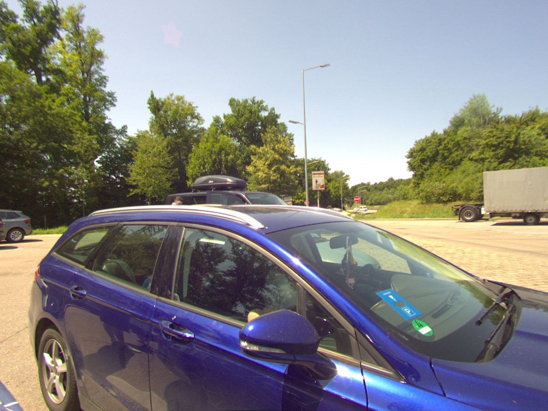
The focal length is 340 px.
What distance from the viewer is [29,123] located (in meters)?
29.5

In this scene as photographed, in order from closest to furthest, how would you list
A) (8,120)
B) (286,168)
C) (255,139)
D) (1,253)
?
1. (1,253)
2. (286,168)
3. (8,120)
4. (255,139)

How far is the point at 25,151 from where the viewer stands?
2369cm

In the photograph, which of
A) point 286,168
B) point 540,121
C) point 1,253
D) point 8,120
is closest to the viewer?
point 1,253

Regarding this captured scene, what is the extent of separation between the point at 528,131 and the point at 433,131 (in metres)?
13.0

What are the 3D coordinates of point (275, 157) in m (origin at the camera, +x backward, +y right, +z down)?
(-23.67, 0.09, -3.24)

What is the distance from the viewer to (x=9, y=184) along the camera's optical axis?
23.3m

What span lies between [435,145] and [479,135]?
18.1ft

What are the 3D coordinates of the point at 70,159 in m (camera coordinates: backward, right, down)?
(-30.78, -18.97, -4.14)

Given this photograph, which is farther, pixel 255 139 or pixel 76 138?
pixel 255 139

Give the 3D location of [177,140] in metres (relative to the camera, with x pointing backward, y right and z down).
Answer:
(-42.76, -12.33, -7.97)

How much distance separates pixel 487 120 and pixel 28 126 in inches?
1906

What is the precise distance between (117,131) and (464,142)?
4626 centimetres

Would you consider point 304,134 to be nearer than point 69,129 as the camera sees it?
Yes

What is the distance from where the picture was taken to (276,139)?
82.0 feet

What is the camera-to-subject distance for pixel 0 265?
8905mm

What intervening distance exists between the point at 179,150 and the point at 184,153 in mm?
7979

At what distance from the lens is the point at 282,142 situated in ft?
81.4

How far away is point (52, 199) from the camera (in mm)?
27735

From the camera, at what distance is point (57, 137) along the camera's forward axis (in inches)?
1041

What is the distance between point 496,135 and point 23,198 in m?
45.9

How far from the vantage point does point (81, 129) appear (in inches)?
1194

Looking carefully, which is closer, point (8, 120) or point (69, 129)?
point (8, 120)
